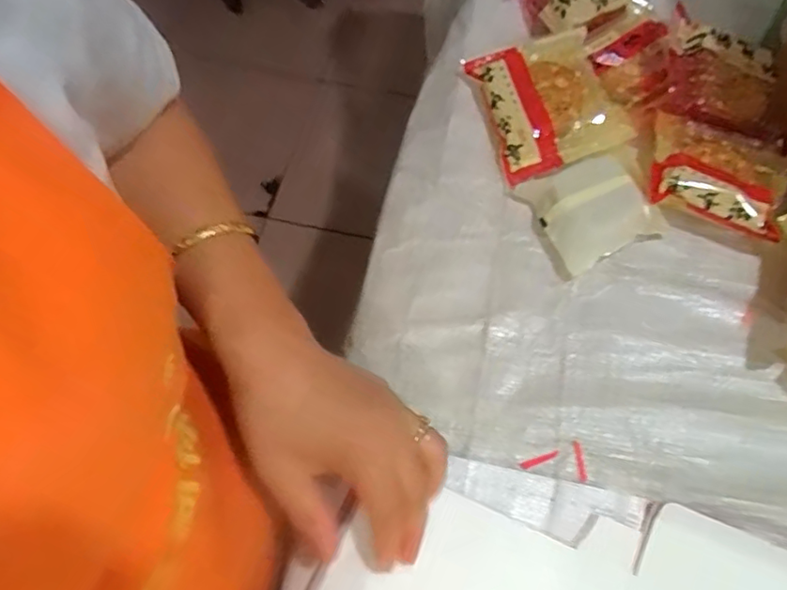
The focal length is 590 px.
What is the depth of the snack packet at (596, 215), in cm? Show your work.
Opposite edges: (541, 234), (638, 185)
Physical size ≈ 8.9 cm
Size in the image = √((638 - 541)² + (234 - 185)²) = 109 px
Distance = focal length × physical size / size in the image = 590 × 8.9 / 109 = 48.2 cm
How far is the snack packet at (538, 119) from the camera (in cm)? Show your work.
Opposite edges: (500, 166), (629, 116)
Physical size ≈ 12.0 cm
Size in the image = √((629 - 500)² + (166 - 116)²) = 138 px
Distance = focal length × physical size / size in the image = 590 × 12.0 / 138 = 51.3 cm
